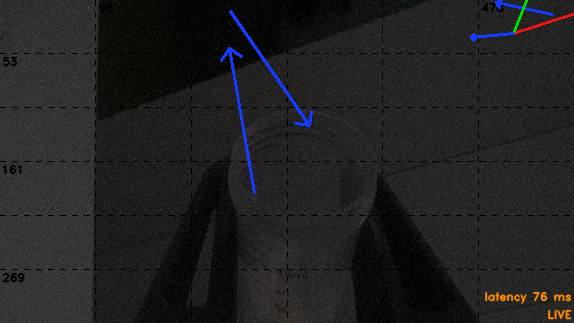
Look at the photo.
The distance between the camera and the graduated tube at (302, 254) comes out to 10 centimeters.
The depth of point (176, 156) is 123 centimeters.
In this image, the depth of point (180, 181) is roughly 124 centimeters.
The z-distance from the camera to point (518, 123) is 112 centimeters.
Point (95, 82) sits 49 centimeters from the camera.
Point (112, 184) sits 127 centimeters from the camera.
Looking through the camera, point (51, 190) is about 36 centimeters away.
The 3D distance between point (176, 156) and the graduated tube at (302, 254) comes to 117 centimeters.
